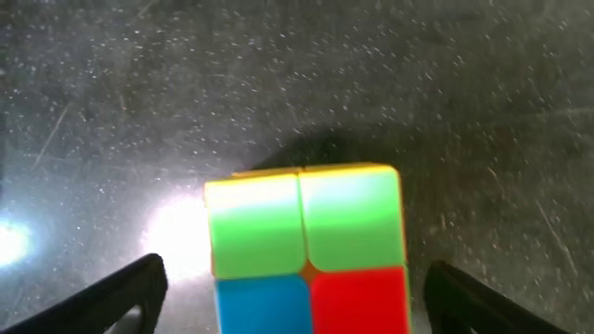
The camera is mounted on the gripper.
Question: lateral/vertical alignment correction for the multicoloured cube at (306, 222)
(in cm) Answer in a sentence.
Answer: The alignment correction needed for the multicoloured cube in the gripper frame is 0.3 centimeters to the right and 2.5 centimeters up.

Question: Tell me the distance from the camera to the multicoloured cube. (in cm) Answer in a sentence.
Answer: The distance between the lens and the multicoloured cube is 7.9 centimeters.

